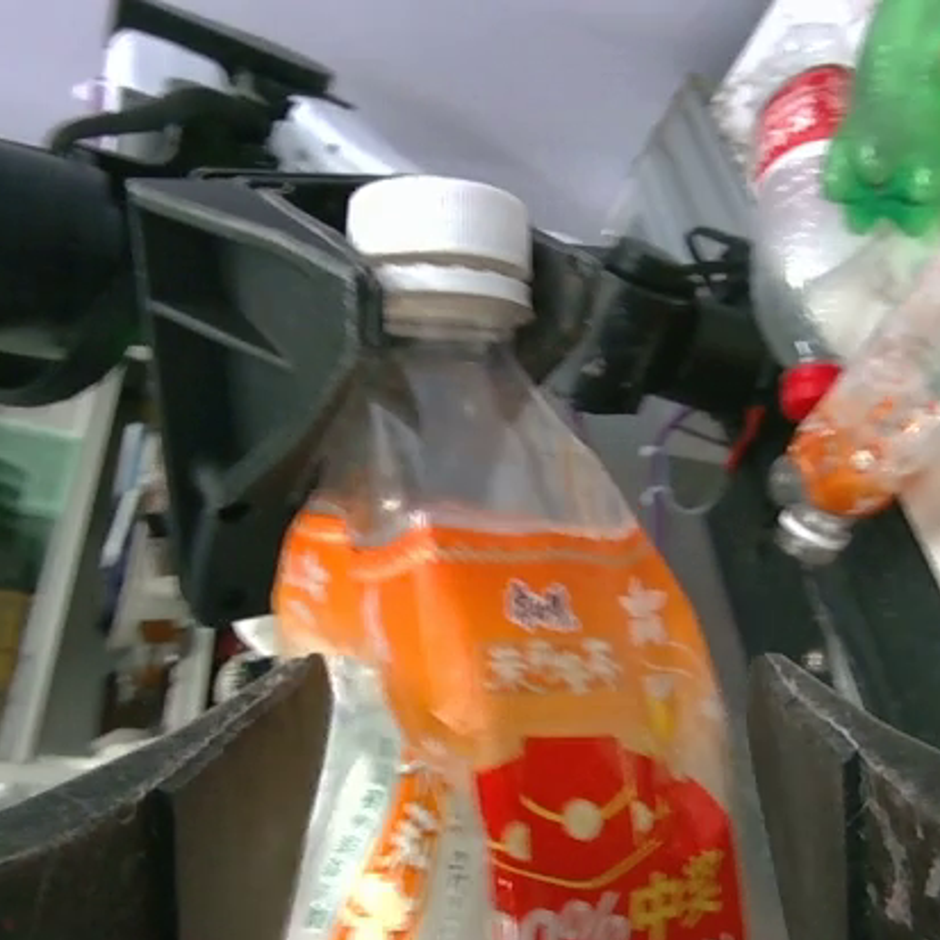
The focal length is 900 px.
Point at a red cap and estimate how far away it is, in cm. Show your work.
Location: (809, 381)
Edges: (781, 409), (827, 362)
Span in the image = sqrt((827 - 781)^2 + (409 - 362)^2) = 66 px
Actual span ≈ 3.1 cm
Depth = focal length * actual span / span in the image = 900 * 3.1 / 66 = 42.3 cm
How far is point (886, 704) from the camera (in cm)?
40.7
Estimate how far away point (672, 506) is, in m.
0.59
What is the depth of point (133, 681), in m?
2.02
